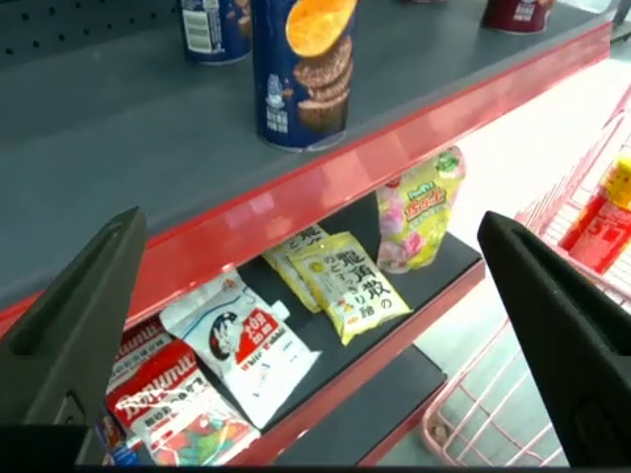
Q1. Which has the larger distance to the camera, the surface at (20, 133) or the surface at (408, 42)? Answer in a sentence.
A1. The surface at (408, 42) is deeper.

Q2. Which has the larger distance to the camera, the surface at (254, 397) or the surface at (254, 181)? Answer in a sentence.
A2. The surface at (254, 397) is deeper.

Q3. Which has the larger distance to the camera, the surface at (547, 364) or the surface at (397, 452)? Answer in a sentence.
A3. The surface at (397, 452) is deeper.

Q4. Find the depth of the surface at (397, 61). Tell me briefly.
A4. Somewhere near 396 millimetres.

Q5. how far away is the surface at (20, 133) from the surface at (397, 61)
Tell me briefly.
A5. About 316 millimetres, straight-line.

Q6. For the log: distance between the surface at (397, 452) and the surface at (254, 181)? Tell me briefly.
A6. 935 millimetres

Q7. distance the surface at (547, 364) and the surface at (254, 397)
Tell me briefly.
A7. Straight line: 511 millimetres.

